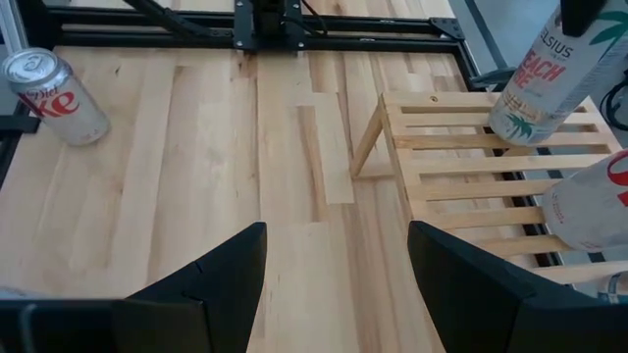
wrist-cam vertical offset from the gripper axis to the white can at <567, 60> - 0.056 metres up
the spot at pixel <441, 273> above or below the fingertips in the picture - below
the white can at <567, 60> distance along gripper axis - 0.152 metres
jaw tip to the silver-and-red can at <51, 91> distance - 0.419 metres
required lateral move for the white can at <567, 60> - right
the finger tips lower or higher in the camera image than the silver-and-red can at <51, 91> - lower
